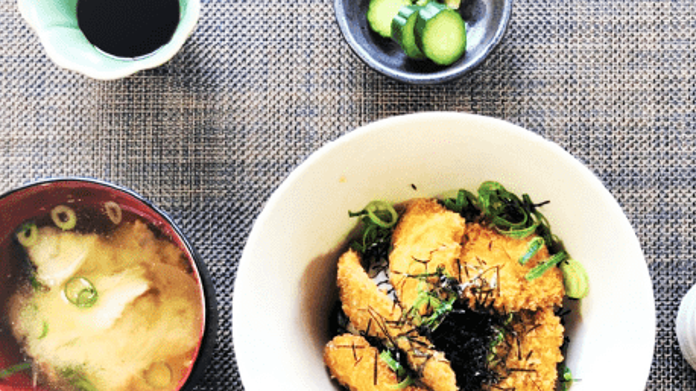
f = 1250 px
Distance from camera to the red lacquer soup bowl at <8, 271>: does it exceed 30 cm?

Yes

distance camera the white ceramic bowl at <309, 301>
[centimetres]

52

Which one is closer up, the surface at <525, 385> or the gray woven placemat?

surface at <525, 385>

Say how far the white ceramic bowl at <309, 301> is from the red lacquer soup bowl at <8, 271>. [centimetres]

14

